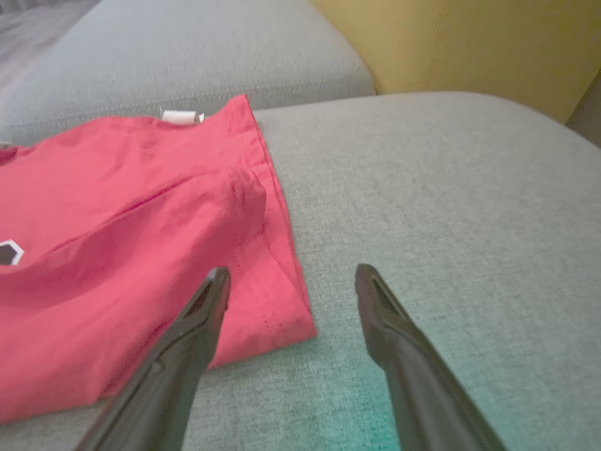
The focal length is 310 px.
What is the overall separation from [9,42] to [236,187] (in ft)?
8.995

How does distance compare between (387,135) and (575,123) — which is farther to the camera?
(575,123)

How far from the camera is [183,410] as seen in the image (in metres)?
0.066

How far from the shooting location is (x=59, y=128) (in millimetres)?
383

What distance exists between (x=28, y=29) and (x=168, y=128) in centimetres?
281.5

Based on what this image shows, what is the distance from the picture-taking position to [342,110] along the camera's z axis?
297 mm

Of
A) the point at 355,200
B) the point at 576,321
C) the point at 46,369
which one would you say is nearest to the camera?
the point at 46,369

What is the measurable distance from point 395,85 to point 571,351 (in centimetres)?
42.7

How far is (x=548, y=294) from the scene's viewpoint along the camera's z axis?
14.6 centimetres

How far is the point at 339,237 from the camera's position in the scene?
16.7 cm

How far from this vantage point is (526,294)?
14.5cm

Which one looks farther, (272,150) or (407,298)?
(272,150)

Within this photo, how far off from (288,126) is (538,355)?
0.223 m

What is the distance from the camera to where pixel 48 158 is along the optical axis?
230 mm

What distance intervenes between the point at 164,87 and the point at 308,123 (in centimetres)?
24.6

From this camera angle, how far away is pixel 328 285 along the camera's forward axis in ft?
0.476

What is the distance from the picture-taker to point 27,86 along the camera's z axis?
1.368 ft

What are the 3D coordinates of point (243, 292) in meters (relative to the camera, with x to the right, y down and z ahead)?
(-0.025, 0.029, 0.130)

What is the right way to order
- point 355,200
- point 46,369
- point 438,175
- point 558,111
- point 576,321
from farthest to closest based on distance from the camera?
point 558,111
point 438,175
point 355,200
point 576,321
point 46,369

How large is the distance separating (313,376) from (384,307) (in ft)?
0.158

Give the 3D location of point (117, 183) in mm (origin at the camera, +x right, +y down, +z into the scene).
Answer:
(-119, -27, 198)

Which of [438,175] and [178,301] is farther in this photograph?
[438,175]

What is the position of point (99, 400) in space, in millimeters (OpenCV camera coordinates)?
(-74, 65, 105)
